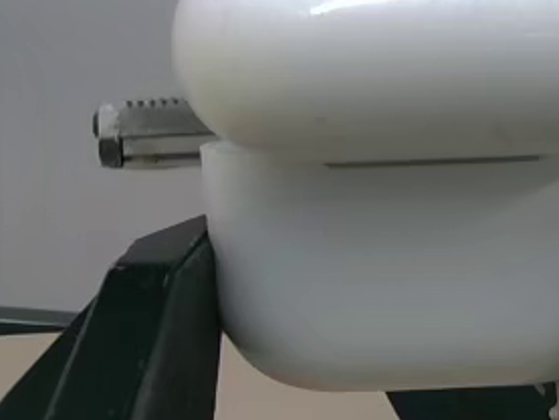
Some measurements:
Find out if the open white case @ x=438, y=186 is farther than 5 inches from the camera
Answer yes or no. No.
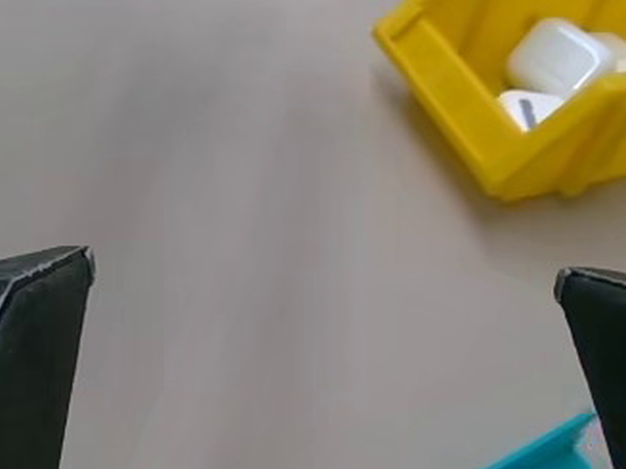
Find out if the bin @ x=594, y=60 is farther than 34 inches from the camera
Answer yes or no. No.
